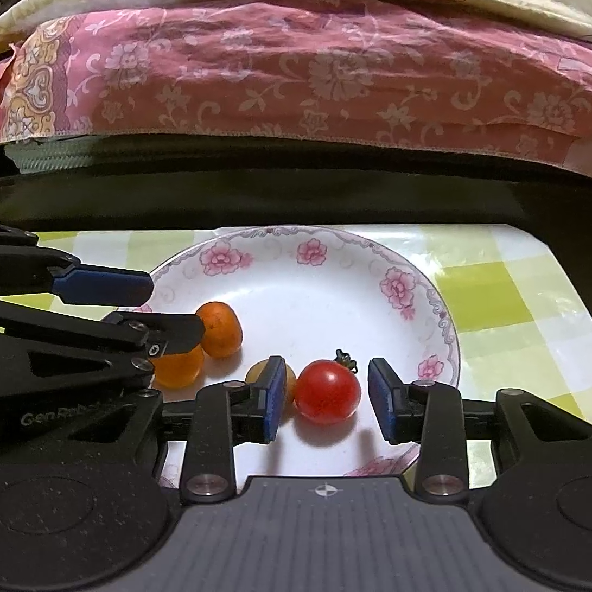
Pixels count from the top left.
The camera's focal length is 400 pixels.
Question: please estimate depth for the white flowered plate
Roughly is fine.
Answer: 0.24 m

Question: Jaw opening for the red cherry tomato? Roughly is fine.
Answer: 0.03 m

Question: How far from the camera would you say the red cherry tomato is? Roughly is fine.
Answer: 0.17 m

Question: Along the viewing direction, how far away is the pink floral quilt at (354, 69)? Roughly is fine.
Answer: 0.25 m

